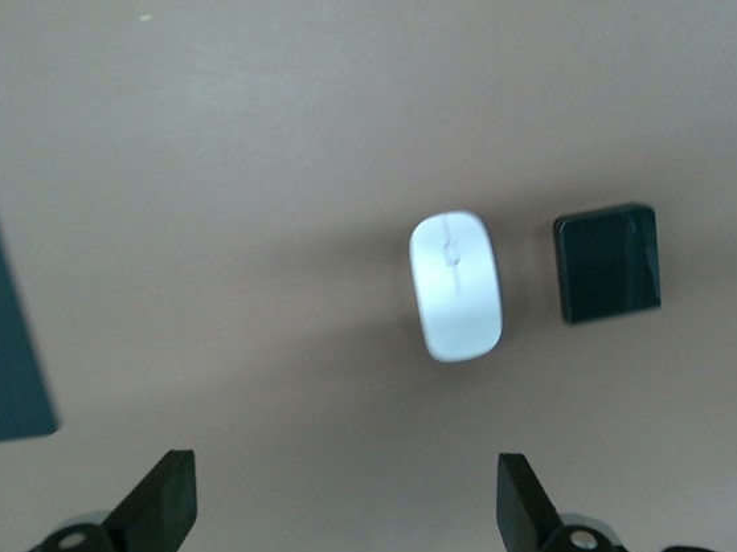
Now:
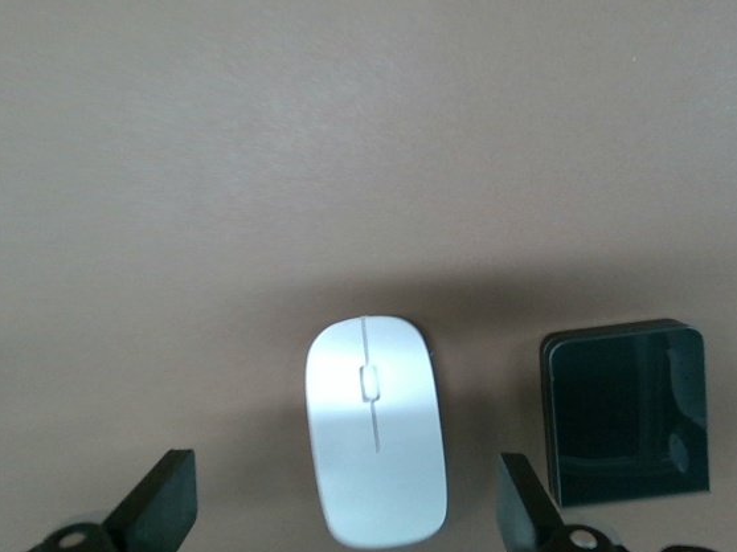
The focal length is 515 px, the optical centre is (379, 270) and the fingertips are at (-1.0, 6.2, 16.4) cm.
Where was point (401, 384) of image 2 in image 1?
[470, 252]
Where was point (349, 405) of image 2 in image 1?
[439, 269]
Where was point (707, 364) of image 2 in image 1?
[658, 229]
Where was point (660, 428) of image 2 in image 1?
[630, 269]
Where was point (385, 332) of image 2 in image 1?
[458, 221]
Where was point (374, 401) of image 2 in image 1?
[454, 265]
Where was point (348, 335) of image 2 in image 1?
[434, 226]
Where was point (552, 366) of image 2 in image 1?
[562, 236]
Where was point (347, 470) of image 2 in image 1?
[439, 309]
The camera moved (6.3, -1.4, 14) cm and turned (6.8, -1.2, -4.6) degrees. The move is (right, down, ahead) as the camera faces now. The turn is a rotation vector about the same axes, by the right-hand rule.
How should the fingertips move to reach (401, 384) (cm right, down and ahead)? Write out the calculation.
In image 1: (470, 252)
Lens distortion: small
Corrected for the turn = (470, 252) rotated by (-6.8, 1.2, 4.6) degrees = (480, 321)
Parallax in x = 480 − 401 = 79 px
Pixels from centre = 480 − 379 = 101 px
Depth = (focal length × move right − pixels from centre × move ahead) / parallax = (515 × 6.3 − 101 × 14) / 79 = (3244.5 − 1414) / 79 = 1830.5 / 79 = 23.2 cm
Right of the camera = (x − centre x) × depth / focal length = (401 − 379) × 23.2 / 515 = 1.0 cm
Down from the camera = (y − centre y) × depth / focal length = (384 − 270) × 23.2 / 515 = 5.1 cm
From the fingertips = (right, down, depth) − fingertips = (1.0, 5.1, 23.2) − (-1.0, 6.2, 16.4) = (2.0, -1.1, 6.8) cm
Between the fingers? no
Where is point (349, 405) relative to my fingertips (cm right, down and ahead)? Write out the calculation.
In image 1: (439, 269)
Lens distortion: small
Corrected for the turn = (439, 269) rotated by (-6.8, 1.2, 4.6) degrees = (448, 336)
Parallax in x = 448 − 349 = 99 px
Pixels from centre = 448 − 379 = 69 px
Depth = (focal length × move right − pixels from centre × move ahead) / parallax = (515 × 6.3 − 69 × 14) / 99 = (3244.5 − 966) / 99 = 2278.5 / 99 = 23.0 cm
Right of the camera = (x − centre x) × depth / focal length = (349 − 379) × 23.0 / 515 = -1.3 cm
Down from the camera = (y − centre y) × depth / focal length = (405 − 270) × 23.0 / 515 = 6.0 cm
From the fingertips = (right, down, depth) − fingertips = (-1.3, 6.0, 23.0) − (-1.0, 6.2, 16.4) = (-0.3, -0.2, 6.6) cm
Between the fingers? no
